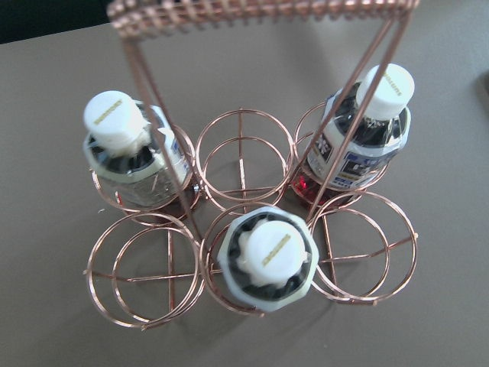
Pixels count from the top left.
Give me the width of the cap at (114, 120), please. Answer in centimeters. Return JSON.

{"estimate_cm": 4}

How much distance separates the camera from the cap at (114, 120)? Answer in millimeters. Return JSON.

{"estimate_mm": 240}

